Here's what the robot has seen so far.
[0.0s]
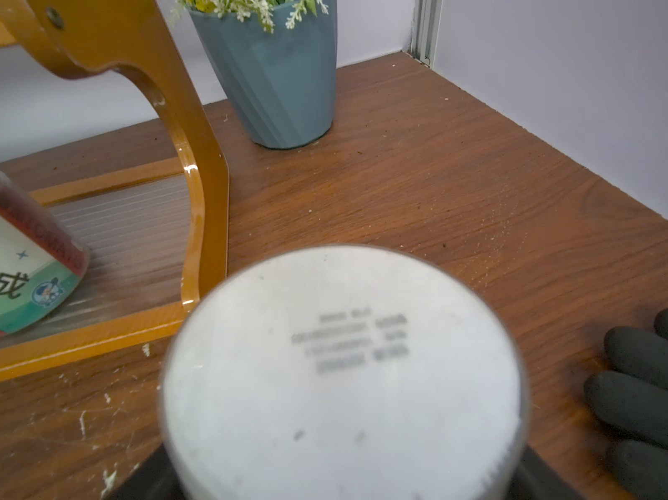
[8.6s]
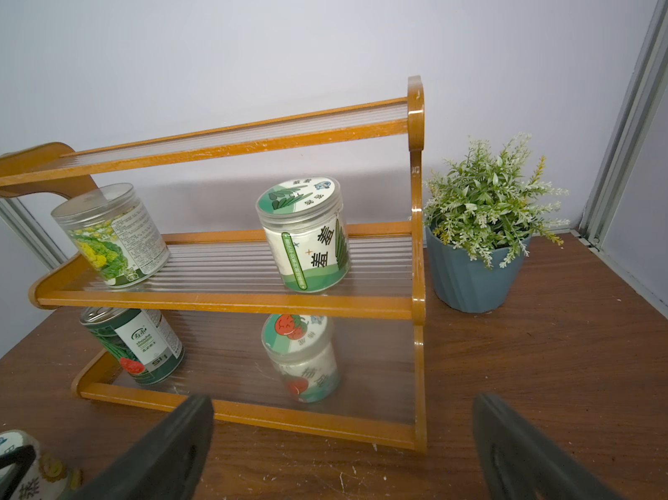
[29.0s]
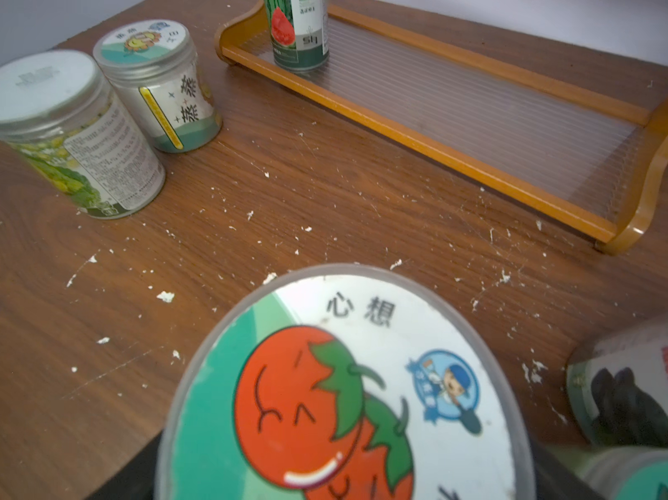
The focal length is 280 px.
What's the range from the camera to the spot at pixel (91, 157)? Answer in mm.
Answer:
218 millimetres.
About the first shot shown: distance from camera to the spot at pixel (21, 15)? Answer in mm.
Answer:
94 millimetres or so.
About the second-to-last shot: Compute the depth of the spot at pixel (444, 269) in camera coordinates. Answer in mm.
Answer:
Close to 397 millimetres.
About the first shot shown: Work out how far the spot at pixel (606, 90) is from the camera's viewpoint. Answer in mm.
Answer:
I'd estimate 289 millimetres.
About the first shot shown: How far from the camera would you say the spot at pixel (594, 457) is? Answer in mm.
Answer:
I'd say 136 millimetres.
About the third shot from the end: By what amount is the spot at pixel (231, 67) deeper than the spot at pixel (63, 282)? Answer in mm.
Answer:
Looks like 58 millimetres.
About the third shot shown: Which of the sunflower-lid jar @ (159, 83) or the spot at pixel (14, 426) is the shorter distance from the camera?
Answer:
I'd say the spot at pixel (14, 426).
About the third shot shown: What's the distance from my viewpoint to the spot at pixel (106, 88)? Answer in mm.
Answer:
It's 213 millimetres away.
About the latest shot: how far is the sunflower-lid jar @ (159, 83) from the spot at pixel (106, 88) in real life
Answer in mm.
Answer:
The distance is about 51 millimetres.
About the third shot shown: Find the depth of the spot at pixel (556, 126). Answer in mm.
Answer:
I'd say 318 millimetres.
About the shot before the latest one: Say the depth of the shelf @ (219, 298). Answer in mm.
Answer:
Estimated at 296 millimetres.
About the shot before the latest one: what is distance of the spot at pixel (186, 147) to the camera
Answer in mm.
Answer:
259 millimetres or so.
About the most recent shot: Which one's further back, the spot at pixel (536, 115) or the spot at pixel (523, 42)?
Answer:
The spot at pixel (523, 42).
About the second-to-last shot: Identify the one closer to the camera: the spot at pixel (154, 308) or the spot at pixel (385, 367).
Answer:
The spot at pixel (154, 308) is nearer.
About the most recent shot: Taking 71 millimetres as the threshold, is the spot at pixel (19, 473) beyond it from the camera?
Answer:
Yes
